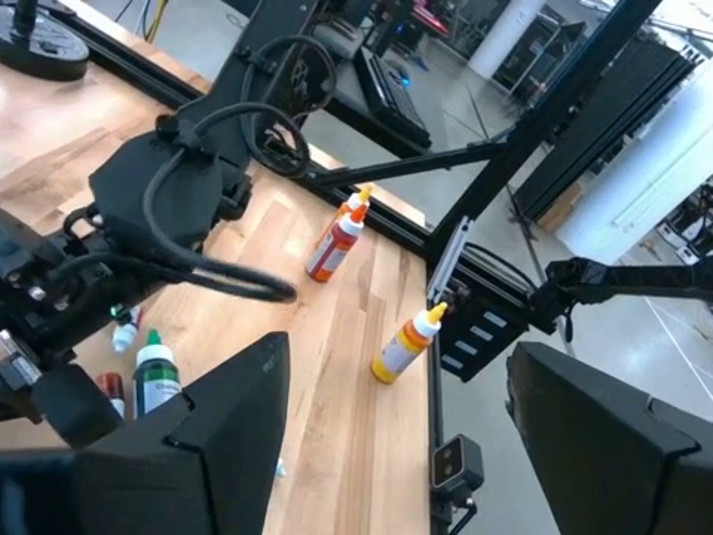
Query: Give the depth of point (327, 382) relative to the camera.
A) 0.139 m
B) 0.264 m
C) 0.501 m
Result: C
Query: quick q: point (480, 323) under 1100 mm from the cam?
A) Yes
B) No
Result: A
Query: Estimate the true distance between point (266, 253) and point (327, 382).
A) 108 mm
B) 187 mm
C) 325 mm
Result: B
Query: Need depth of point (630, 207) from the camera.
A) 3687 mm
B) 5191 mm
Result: A
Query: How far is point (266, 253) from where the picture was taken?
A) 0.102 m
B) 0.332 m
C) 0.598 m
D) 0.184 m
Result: C
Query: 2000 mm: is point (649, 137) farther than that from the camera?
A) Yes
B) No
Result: A
